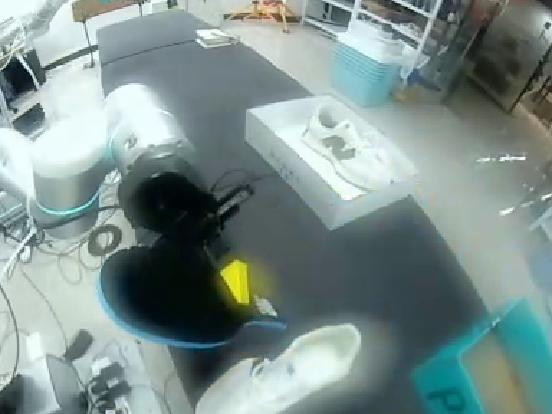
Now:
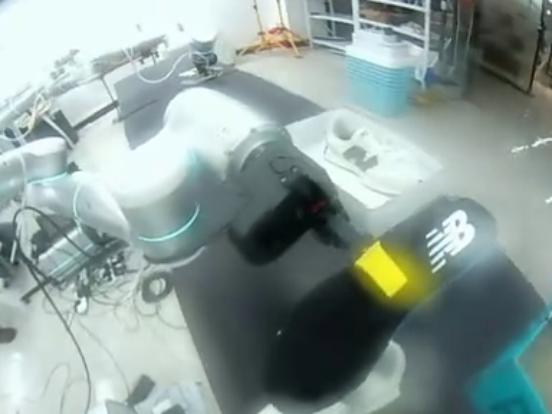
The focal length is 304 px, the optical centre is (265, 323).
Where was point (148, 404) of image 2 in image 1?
[87, 360]
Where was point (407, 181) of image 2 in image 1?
[380, 179]
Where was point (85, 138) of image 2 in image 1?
[53, 80]
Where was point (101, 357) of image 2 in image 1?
[41, 309]
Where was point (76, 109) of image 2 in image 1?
[49, 50]
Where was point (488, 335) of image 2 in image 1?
[432, 331]
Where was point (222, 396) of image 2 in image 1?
[180, 359]
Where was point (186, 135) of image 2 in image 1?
moved
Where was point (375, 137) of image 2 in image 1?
[357, 131]
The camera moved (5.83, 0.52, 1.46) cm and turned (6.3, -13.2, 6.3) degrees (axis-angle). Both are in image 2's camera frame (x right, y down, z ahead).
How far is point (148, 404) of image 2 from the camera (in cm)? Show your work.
In image 1: (87, 360)
Lens distortion: too large to triangulate
Estimated depth ≈ 123.3 cm
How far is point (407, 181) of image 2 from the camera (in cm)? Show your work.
In image 1: (380, 179)
Lens distortion: too large to triangulate
Estimated depth ≈ 58.6 cm
